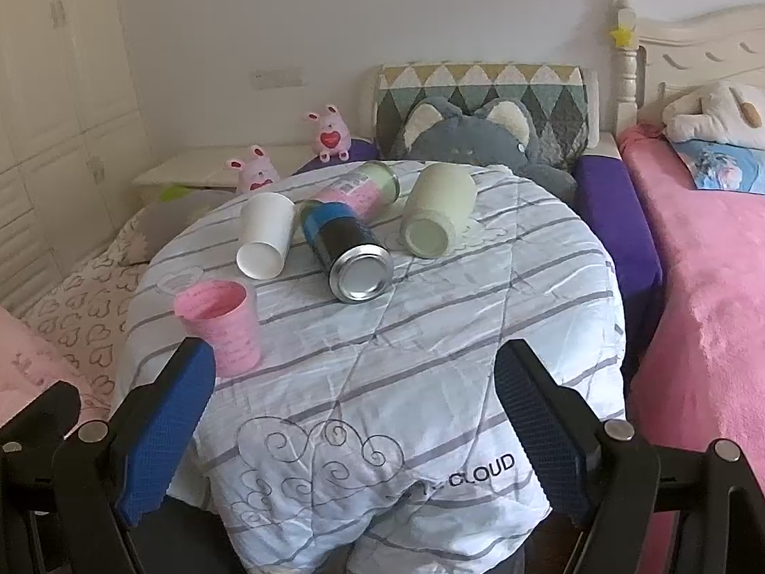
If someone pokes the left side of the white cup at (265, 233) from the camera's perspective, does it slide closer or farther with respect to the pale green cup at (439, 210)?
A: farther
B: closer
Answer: B
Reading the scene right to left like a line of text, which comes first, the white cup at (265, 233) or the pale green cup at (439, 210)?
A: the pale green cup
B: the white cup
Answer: A
